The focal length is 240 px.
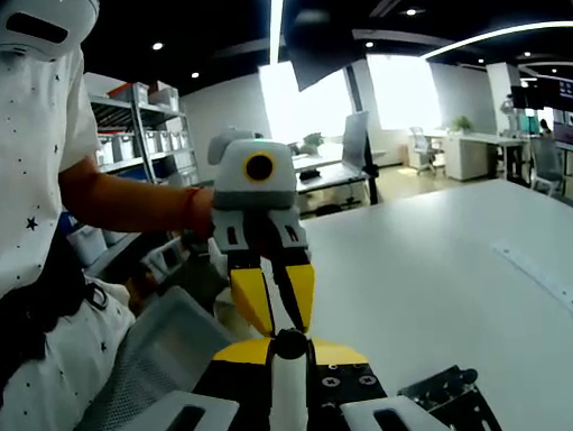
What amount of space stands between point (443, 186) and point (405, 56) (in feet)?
9.930

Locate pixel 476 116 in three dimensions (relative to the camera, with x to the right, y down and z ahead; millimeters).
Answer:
(4380, -2370, 3857)

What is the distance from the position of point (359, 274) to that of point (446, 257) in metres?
0.214

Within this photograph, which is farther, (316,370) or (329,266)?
(329,266)

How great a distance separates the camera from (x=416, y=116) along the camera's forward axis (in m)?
4.164

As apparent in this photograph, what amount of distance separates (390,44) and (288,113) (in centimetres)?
275.8

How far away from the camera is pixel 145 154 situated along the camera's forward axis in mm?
1760

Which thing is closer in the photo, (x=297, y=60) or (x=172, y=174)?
(x=297, y=60)

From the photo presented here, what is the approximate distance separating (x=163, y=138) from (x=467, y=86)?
20.105ft

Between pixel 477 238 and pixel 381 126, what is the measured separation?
177.09 inches

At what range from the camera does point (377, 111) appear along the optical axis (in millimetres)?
4207

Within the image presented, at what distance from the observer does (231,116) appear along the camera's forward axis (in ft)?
13.811

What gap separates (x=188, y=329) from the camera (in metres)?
0.291

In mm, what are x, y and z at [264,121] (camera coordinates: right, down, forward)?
(-418, -1770, 4235)

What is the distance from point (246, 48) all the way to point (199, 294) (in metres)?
3.858

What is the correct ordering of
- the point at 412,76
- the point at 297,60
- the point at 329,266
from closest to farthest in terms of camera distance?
the point at 329,266 < the point at 297,60 < the point at 412,76

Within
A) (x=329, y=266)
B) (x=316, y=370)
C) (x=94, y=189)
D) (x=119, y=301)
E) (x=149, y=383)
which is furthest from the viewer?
(x=329, y=266)

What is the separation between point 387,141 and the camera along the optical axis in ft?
14.474

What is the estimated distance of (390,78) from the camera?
12.997 ft

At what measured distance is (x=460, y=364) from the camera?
0.694 feet

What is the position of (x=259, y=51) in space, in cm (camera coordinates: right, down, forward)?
(-50.1, -314.0, 373.0)

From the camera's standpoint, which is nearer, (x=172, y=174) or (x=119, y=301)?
(x=119, y=301)

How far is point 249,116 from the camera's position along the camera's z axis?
13.785 ft
